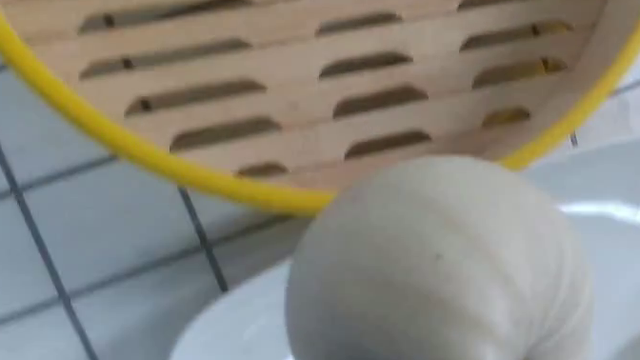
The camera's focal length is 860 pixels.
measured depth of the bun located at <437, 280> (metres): 0.10
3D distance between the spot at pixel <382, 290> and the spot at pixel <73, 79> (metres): 0.17
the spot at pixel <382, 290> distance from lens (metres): 0.11
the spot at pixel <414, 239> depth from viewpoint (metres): 0.11
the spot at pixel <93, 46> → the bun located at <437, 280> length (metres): 0.18
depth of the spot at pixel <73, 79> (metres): 0.26
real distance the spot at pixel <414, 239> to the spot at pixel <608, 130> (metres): 0.25
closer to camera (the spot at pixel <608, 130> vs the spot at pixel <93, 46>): spot at pixel <93, 46>
